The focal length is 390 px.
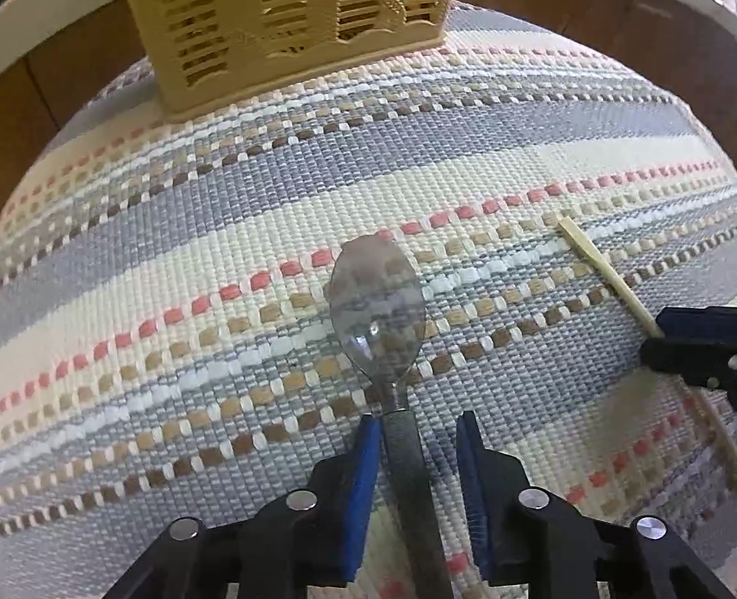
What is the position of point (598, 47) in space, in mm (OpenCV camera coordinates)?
(351, -427, 450)

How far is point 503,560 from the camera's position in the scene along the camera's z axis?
0.059 meters

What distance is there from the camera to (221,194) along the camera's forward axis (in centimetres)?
16.5

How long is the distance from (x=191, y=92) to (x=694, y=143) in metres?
0.356

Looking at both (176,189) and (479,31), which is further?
(479,31)

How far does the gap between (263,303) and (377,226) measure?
0.056 m

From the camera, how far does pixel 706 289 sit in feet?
0.518

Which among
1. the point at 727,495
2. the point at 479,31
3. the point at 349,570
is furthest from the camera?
the point at 479,31

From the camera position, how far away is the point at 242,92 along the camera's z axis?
0.615ft

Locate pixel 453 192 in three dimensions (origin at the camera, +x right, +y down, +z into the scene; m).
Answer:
(0.038, -0.049, 0.168)

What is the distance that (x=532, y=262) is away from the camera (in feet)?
0.513

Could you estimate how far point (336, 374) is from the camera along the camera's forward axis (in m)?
0.135

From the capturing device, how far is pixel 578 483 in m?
0.120

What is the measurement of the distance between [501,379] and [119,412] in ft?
0.495

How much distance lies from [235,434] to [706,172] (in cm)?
34.3

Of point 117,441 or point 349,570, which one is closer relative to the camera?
point 349,570

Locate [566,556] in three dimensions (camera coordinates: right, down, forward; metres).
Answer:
(0.035, 0.047, 0.052)

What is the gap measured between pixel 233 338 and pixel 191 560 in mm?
91

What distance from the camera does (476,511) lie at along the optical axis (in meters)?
0.077

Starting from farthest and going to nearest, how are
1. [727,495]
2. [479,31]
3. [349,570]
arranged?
[479,31]
[727,495]
[349,570]

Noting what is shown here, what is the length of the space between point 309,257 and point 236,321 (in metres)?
0.038

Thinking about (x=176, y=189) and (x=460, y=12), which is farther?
(x=460, y=12)

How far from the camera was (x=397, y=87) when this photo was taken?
0.646ft
